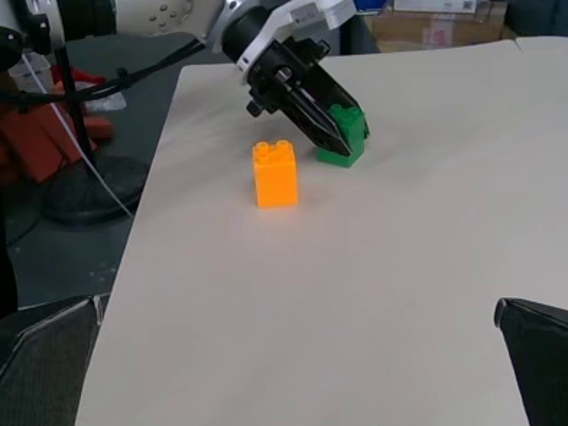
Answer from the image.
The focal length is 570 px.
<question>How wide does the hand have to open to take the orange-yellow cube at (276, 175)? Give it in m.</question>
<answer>About 0.032 metres.</answer>
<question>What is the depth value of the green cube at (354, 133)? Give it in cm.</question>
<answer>45.9 centimetres, roughly.</answer>
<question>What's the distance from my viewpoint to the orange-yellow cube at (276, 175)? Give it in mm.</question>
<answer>Approximately 425 millimetres.</answer>
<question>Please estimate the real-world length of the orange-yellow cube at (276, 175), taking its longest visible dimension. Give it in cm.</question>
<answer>Somewhere around 5.0 centimetres.</answer>
